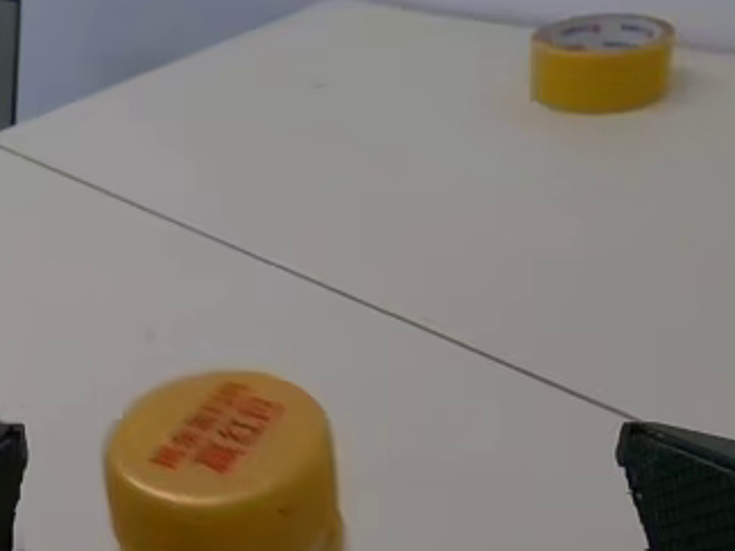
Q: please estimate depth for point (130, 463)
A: Around 9.8 cm
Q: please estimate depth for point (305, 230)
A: Around 49.0 cm
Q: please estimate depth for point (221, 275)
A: Around 45.5 cm
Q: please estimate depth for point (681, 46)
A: Around 67.8 cm
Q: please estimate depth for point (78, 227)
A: Around 51.2 cm
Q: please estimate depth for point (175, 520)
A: Around 9.4 cm
